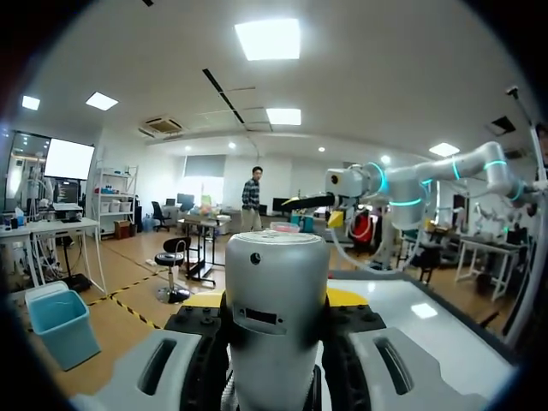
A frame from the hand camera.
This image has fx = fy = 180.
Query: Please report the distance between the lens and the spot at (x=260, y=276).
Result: approx. 7.0 cm
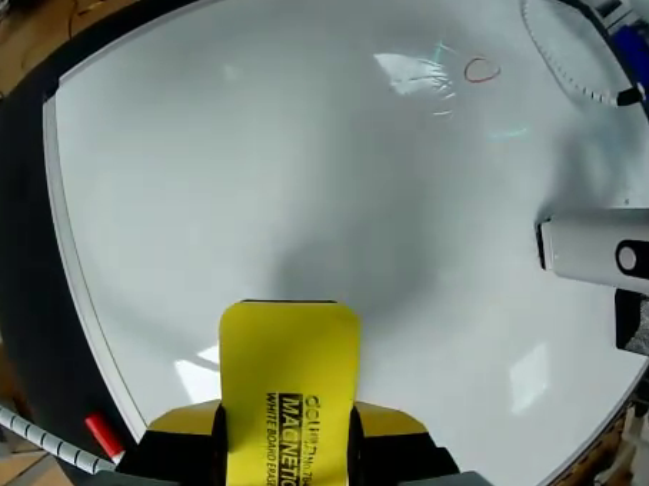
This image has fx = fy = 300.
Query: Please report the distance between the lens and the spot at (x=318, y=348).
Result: approx. 9.4 cm
